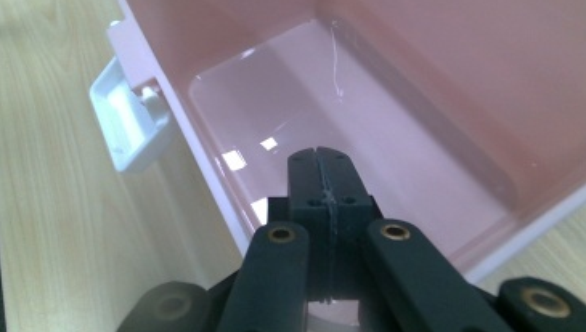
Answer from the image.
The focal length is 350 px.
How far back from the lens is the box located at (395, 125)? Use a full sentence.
The box located at (395, 125) lies at roughly 237 millimetres from the camera.
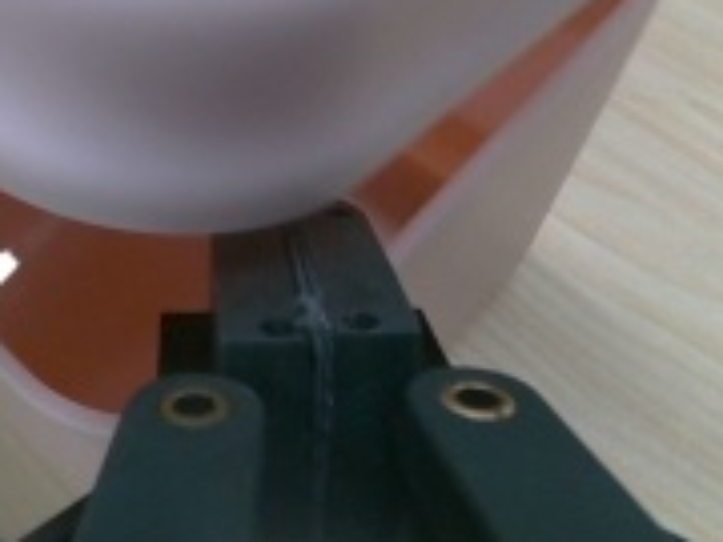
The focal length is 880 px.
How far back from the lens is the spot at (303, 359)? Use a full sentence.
The spot at (303, 359) lies at roughly 81 millimetres from the camera.
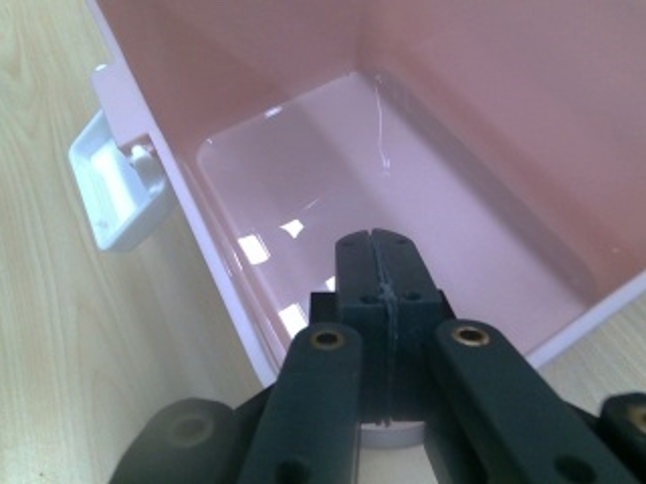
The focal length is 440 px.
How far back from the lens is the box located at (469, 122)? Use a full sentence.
The box located at (469, 122) lies at roughly 254 millimetres from the camera.
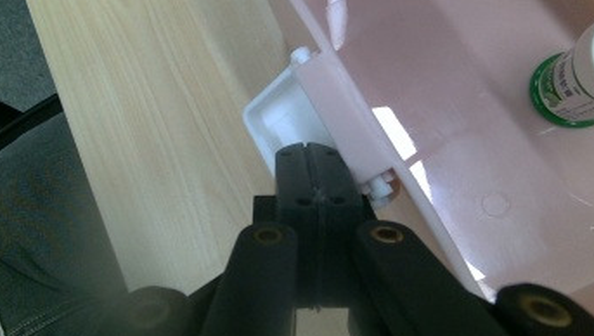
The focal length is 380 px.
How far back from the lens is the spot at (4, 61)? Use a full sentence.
The spot at (4, 61) lies at roughly 1031 millimetres from the camera.
